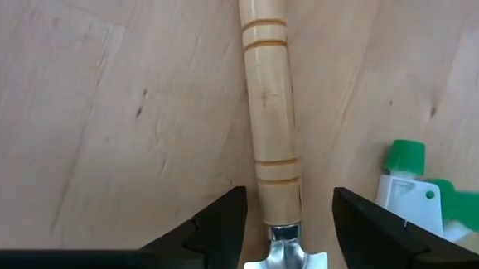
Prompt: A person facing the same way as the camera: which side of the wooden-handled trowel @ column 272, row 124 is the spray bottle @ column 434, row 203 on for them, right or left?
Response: Right

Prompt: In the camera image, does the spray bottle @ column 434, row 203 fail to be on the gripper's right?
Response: No

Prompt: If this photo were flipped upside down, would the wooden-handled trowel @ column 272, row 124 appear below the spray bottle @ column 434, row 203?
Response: Yes

